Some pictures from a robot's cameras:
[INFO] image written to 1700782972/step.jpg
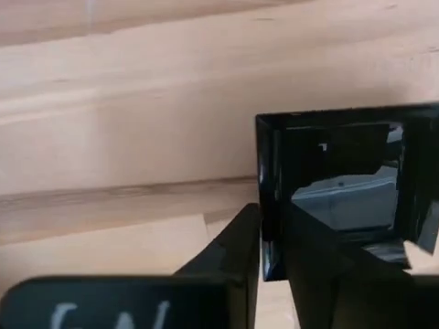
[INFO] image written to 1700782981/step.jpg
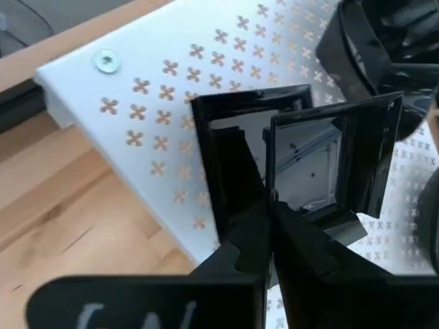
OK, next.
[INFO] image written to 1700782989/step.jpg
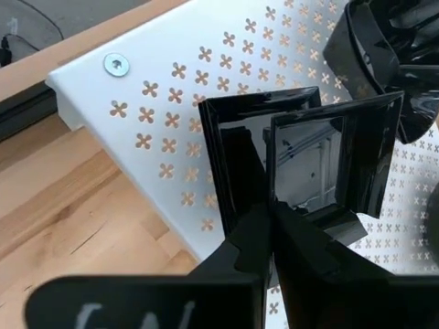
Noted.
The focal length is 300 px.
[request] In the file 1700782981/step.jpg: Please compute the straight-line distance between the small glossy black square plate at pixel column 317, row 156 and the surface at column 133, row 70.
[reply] Straight line: 83 mm.
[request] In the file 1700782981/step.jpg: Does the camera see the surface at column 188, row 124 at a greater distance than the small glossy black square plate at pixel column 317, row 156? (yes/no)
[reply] yes
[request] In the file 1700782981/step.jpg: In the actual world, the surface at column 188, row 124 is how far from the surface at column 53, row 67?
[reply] approx 55 mm
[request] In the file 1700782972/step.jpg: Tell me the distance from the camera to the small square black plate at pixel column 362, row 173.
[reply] 92 mm.
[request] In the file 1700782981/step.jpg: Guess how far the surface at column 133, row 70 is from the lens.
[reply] Its depth is about 125 mm.
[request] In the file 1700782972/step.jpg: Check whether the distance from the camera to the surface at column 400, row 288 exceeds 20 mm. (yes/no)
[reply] yes
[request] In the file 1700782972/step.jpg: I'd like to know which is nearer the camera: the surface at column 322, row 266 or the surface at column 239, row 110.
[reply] The surface at column 322, row 266, I think.
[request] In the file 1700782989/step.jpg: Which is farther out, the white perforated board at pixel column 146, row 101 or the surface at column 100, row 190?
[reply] The surface at column 100, row 190, I'd say.
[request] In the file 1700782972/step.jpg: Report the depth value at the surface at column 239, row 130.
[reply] Roughly 102 mm from the viewpoint.
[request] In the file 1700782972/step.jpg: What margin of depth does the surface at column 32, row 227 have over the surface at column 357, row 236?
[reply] The surface at column 32, row 227 sits 21 mm further back.
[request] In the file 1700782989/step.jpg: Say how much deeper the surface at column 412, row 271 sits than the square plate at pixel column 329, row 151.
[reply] Roughly 104 mm farther from the camera.
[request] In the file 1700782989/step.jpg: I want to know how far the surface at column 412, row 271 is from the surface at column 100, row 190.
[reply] About 259 mm apart.
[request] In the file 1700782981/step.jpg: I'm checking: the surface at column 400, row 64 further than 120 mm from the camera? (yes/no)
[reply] yes
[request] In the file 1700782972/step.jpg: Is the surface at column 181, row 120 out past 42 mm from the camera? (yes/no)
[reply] yes
